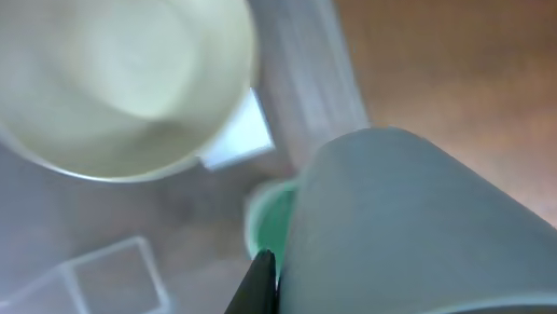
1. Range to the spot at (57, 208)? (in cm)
Around 32.1 centimeters.
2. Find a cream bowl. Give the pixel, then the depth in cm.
(101, 57), 29.8 centimeters
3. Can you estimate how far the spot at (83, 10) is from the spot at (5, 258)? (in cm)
Around 22.6 centimeters.
